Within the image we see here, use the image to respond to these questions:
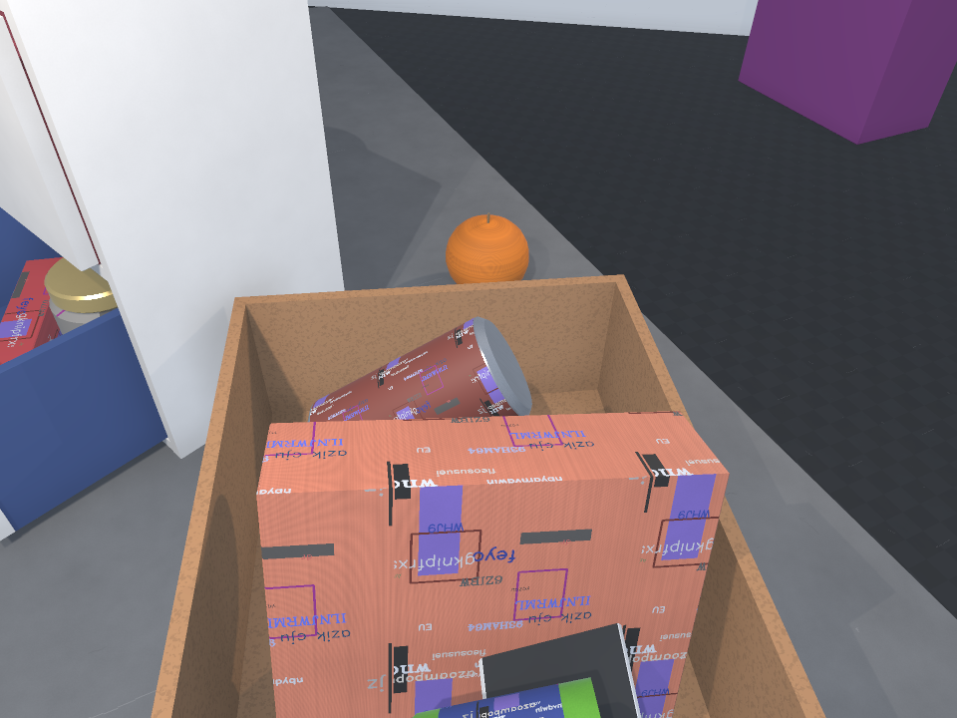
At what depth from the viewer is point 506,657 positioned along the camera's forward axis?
1.269ft

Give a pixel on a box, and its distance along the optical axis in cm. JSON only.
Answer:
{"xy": [478, 551], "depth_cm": 35.7}

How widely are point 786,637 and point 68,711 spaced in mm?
413

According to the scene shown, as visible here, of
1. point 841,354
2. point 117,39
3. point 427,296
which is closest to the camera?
point 117,39

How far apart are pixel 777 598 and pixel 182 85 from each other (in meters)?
0.51

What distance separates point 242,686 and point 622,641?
0.24 metres

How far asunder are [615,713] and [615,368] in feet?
0.94

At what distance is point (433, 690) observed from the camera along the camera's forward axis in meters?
0.39

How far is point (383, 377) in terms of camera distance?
43.0 cm

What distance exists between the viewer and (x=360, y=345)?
0.59 meters

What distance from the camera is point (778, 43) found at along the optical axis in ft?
8.53

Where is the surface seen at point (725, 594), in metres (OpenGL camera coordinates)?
(0.137, -0.131, -0.415)

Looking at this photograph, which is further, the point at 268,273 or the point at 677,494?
the point at 268,273

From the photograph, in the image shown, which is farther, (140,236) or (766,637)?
(140,236)

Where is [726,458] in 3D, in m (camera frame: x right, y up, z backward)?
(0.202, -0.081, -0.607)

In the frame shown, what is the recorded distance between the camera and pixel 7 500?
514 mm

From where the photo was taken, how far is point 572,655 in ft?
1.26

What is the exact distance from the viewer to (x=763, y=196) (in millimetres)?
2171
